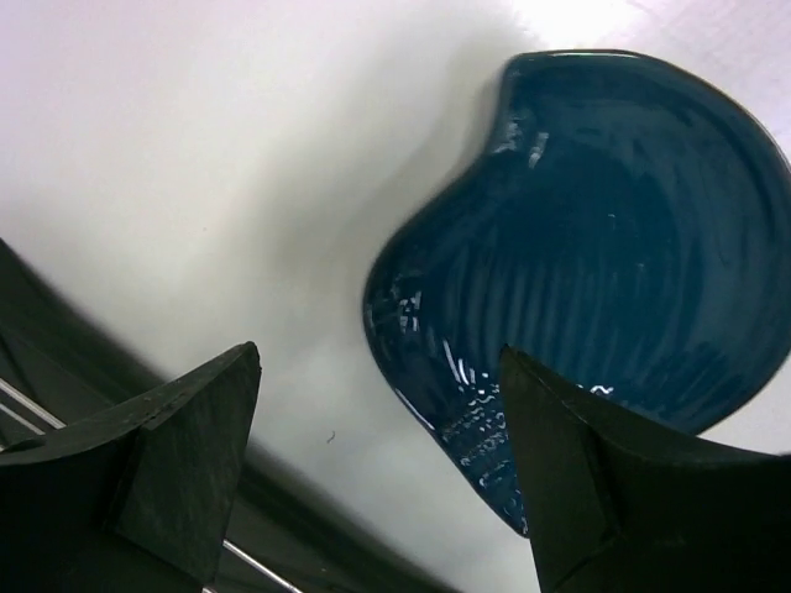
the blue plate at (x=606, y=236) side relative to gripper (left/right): right
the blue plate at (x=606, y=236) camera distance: 18.5 cm
